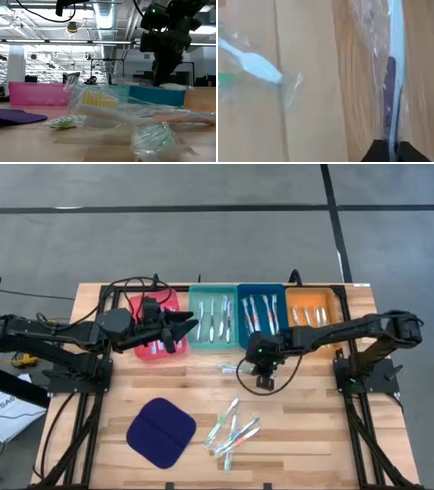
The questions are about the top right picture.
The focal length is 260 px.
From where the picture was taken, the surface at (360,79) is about 17 centimetres away.
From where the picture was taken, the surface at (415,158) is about 8 centimetres away.
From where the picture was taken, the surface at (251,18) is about 21 centimetres away.
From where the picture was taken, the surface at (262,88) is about 20 centimetres away.
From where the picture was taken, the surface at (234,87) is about 21 centimetres away.
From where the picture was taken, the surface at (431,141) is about 15 centimetres away.
